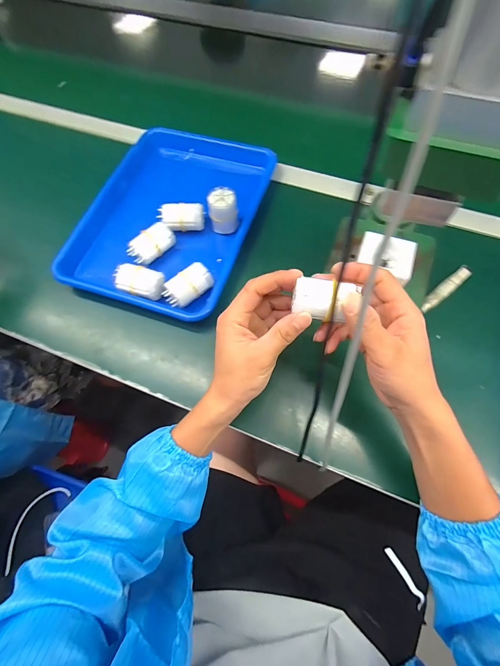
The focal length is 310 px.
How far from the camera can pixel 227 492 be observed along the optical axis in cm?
52.4

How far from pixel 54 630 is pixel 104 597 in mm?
50

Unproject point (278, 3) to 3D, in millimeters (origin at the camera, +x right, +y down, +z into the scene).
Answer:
(110, -1274, 1215)

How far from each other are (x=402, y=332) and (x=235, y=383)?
6.11 inches

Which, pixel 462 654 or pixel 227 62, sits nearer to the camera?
pixel 462 654

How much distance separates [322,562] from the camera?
1.499 feet

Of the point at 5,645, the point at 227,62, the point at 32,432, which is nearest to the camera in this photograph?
the point at 5,645

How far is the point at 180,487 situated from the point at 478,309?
44.9 cm

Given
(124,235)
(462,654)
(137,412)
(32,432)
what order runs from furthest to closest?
(137,412), (32,432), (124,235), (462,654)

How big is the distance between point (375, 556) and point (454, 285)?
0.395 meters

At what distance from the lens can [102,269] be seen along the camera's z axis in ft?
1.642

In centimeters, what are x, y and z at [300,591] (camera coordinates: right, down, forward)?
(7.0, 35.4, 43.0)

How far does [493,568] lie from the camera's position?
24.7 centimetres

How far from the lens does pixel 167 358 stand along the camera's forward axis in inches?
16.71

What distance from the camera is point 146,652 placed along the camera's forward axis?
10.28 inches

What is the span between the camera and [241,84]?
6.250ft

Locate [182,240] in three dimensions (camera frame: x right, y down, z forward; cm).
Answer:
(-10.5, -14.2, 48.6)

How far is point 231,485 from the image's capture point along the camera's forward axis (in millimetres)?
531

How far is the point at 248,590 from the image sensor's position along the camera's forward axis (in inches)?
16.84

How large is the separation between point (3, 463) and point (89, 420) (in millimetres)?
308

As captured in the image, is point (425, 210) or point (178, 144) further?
point (178, 144)

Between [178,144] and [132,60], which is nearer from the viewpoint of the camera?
[178,144]

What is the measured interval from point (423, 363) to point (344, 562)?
357 millimetres
